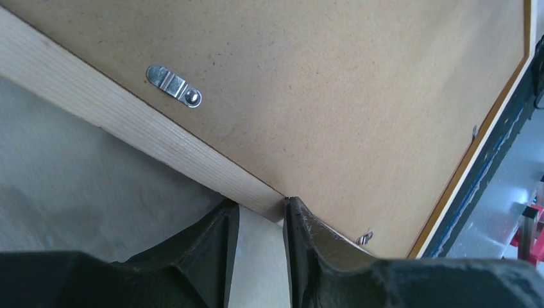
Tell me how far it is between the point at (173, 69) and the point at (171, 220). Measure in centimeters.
7.1

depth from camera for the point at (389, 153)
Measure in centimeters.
22.2

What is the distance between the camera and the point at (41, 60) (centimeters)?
8.2

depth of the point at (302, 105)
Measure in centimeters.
15.2

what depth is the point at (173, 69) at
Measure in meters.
0.108

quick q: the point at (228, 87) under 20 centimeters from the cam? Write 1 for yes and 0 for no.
1

